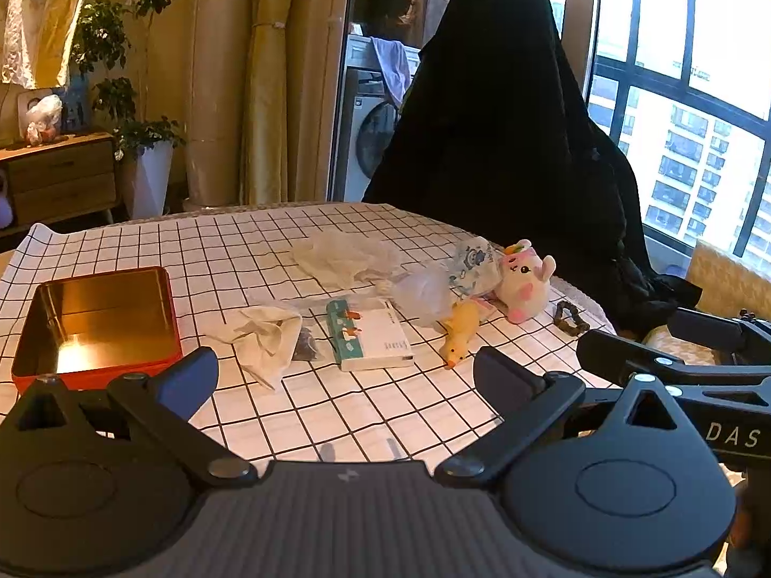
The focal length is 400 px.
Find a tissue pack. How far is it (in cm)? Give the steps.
Location: (368, 334)
Edge pixels: (329, 336), (402, 328)
Apparent size = √((402 − 329)² + (336 − 328)²) = 73 px
Actual size ≈ 9.0 cm
Distance from the camera = focal length × actual size ÷ apparent size = 400 × 9.0 ÷ 73 = 49.3 cm
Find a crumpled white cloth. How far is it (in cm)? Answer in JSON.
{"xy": [265, 334], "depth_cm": 44.5}
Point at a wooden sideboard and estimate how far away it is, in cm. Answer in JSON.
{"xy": [31, 176], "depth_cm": 130.9}
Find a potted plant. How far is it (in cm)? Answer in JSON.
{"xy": [106, 32], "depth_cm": 132.6}
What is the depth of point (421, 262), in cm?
70.7
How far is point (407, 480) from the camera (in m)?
0.056
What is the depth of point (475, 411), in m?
0.397
